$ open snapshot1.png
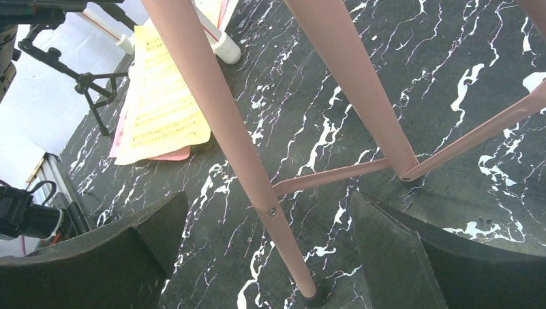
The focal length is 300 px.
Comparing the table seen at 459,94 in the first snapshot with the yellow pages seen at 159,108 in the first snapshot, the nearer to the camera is the table.
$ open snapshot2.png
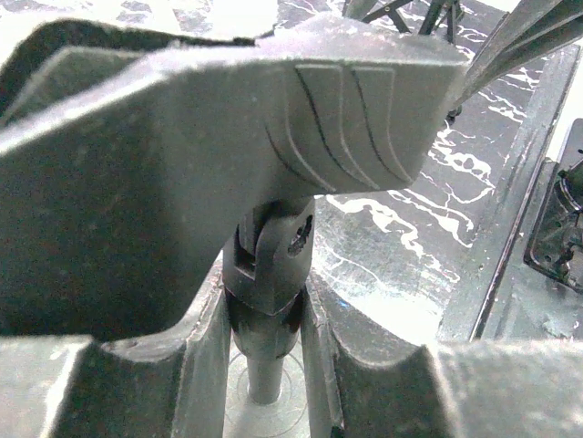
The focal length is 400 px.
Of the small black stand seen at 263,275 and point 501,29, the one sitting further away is point 501,29.
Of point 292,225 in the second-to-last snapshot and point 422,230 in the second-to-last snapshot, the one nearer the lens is point 422,230 in the second-to-last snapshot.
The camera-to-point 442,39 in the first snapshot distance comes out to 30.6 cm.
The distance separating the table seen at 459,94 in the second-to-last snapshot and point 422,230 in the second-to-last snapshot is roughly 23.9 cm.
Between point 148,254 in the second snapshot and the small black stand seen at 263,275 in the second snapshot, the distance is 4.1 cm.
